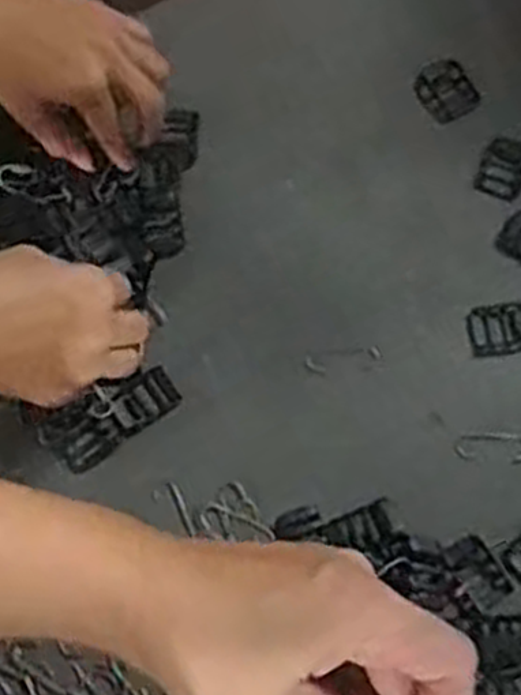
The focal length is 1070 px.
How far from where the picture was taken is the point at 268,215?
25.79 inches

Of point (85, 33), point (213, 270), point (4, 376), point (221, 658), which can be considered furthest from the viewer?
point (213, 270)

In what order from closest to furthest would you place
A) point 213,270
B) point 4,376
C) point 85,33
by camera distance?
point 4,376
point 85,33
point 213,270

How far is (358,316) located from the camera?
2.102 ft

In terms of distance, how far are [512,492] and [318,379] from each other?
0.13 meters

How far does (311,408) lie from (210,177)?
156 millimetres

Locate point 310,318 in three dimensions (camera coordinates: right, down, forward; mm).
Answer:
(30, -18, 639)

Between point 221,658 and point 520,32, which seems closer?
point 221,658

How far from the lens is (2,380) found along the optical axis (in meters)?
0.50

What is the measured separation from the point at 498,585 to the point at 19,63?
387 mm

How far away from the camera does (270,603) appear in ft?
1.18

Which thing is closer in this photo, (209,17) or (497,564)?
(497,564)

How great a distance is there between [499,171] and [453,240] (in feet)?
0.18

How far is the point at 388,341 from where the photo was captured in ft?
2.08

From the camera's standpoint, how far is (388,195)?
65.9 cm

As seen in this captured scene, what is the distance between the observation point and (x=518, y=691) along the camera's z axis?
0.59 m

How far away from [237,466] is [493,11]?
34.0 cm

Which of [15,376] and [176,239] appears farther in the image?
[176,239]

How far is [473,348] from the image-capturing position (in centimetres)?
63.3

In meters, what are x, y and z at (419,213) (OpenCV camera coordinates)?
(0.098, -0.083, 0.656)

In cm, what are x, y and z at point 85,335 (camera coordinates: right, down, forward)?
(-8.3, -0.6, 50.9)

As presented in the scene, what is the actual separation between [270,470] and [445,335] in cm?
13.1

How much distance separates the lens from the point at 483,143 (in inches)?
26.15
